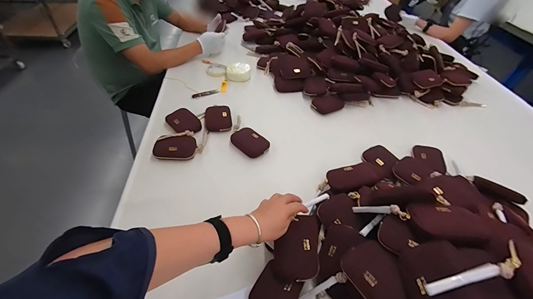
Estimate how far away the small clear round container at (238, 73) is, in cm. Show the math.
Endpoints: (226, 72), (251, 72)
Actual size ≈ 10.4 cm
Apparent size = 251 - 226 = 25 px
Focal length ≈ 260 px
Distance from the camera = focal length × actual size / apparent size = 260 × 10.4 / 25 = 108.2 cm
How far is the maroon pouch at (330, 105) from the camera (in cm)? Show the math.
Endpoints: (312, 108), (342, 100)
Actual size ≈ 11.5 cm
Apparent size = √((342 - 312)² + (108 - 100)²) = 31 px
Distance from the camera = focal length × actual size / apparent size = 260 × 11.5 / 31 = 96.5 cm
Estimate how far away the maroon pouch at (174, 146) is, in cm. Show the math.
Endpoints: (153, 147), (196, 147)
Actual size ≈ 12.6 cm
Apparent size = 196 - 153 = 43 px
Distance from the camera = focal length × actual size / apparent size = 260 × 12.6 / 43 = 76.2 cm
